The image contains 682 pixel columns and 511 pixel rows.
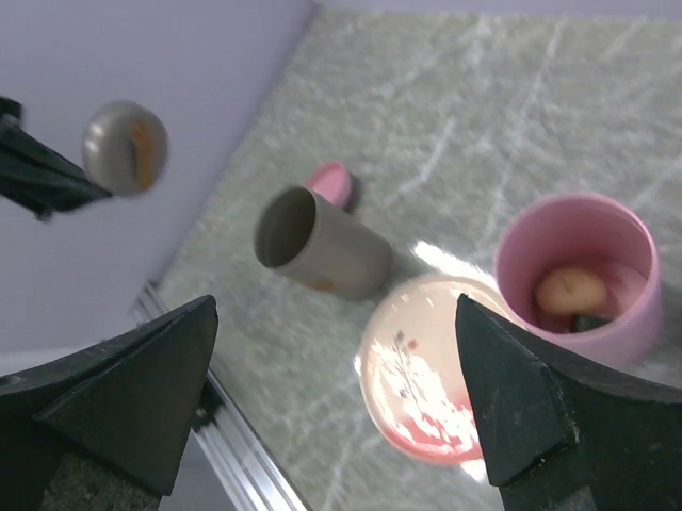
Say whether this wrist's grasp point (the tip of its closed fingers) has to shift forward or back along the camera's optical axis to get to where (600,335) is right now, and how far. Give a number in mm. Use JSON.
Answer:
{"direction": "forward", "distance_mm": 124}

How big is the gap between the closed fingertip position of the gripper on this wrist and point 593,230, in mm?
292

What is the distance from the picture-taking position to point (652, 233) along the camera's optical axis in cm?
40.0

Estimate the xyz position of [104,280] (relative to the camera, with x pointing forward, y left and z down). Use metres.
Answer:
(0.861, 0.505, 0.057)

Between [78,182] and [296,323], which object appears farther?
[296,323]

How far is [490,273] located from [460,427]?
0.565ft

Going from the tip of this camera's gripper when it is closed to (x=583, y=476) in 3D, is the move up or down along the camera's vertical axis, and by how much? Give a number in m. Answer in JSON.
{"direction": "down", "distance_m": 0.018}

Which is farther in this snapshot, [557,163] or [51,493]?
[557,163]

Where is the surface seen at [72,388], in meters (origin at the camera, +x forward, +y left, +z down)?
(0.074, 0.049, 0.024)

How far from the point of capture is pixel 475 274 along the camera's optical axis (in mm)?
492

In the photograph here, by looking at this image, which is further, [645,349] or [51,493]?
[645,349]

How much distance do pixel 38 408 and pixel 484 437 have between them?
0.341ft

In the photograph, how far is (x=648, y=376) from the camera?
0.368 meters

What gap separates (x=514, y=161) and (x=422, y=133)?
0.150 meters

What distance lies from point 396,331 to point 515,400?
431 millimetres

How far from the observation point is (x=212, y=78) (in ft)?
2.738

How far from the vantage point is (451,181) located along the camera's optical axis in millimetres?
553

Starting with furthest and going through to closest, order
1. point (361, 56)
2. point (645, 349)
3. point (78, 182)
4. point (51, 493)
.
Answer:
point (361, 56) → point (78, 182) → point (645, 349) → point (51, 493)

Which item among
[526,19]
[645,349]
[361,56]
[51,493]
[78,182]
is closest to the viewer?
[51,493]

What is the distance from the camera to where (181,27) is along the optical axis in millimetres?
766

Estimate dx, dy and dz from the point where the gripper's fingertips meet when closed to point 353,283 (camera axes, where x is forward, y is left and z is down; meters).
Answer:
(0.377, -0.011, 0.020)

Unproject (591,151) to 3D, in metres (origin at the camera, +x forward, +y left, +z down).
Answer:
(0.458, -0.268, -0.112)

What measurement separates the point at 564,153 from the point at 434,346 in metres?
0.267

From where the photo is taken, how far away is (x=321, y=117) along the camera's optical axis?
0.759 meters

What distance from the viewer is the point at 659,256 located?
1.283 ft

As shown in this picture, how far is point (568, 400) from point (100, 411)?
8.7 centimetres

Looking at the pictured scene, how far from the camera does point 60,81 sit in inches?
26.97
